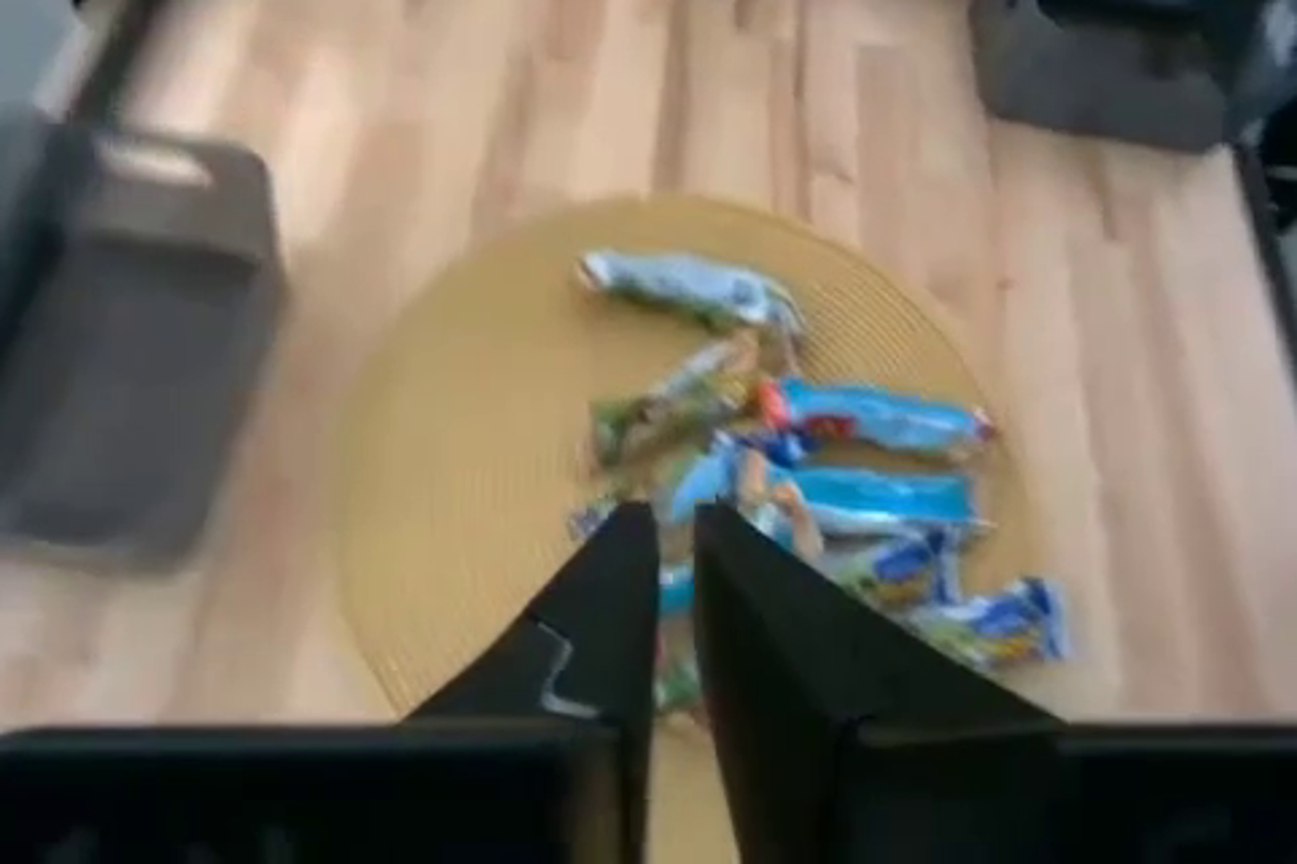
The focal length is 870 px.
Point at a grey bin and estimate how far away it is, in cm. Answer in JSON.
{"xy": [28, 410], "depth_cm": 42.2}
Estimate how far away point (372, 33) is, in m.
0.552
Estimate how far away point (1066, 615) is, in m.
0.441
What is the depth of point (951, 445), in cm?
45.1
